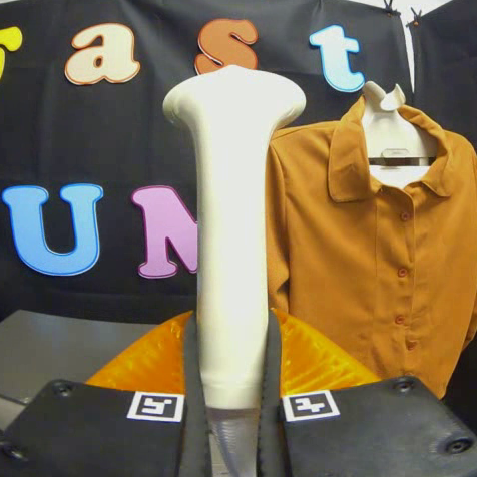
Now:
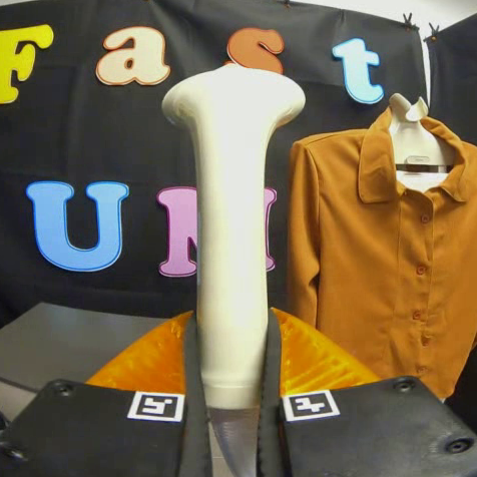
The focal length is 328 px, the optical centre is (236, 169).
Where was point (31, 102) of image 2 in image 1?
[3, 106]
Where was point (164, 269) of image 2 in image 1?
[144, 270]
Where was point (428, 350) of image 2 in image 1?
[413, 354]
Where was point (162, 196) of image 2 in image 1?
[137, 197]
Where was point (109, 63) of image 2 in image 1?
[78, 62]
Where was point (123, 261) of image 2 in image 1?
[102, 263]
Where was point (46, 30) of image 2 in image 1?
[15, 32]
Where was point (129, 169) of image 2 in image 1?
[103, 170]
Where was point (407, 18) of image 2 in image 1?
[387, 3]
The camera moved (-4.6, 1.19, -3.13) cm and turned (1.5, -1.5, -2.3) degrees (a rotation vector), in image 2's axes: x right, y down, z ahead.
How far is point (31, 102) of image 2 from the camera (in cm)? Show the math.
Same point in image 1: (3, 106)
Lens distortion: too large to triangulate
Estimated depth ≈ 84.0 cm
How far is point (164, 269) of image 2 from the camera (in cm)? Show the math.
Same point in image 1: (144, 270)
Lens distortion: too large to triangulate
Estimated depth ≈ 91.1 cm
